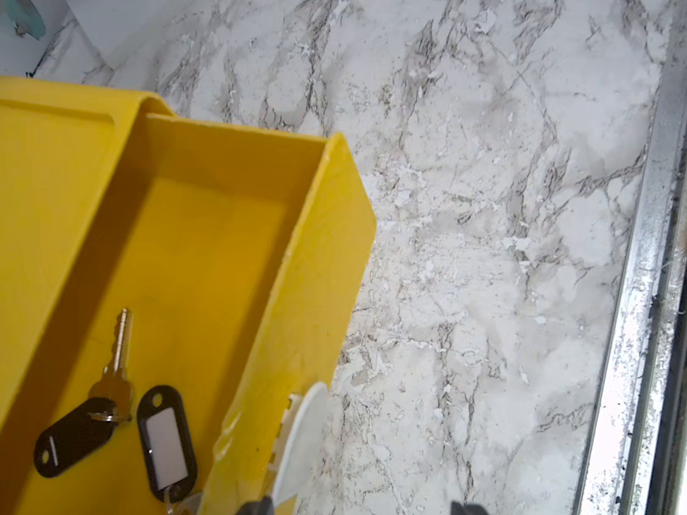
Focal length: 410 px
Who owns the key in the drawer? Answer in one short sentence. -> The photo can't tell us who owns the key.
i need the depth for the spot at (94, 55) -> The camera is 54.1 centimetres from the spot at (94, 55).
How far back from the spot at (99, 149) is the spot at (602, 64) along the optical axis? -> by 19.9 centimetres
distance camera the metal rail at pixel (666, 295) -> Approximately 29.0 centimetres.
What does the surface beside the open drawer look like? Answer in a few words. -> White and grey marble pattern
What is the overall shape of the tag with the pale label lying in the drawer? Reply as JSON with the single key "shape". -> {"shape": "rounded rectangle"}
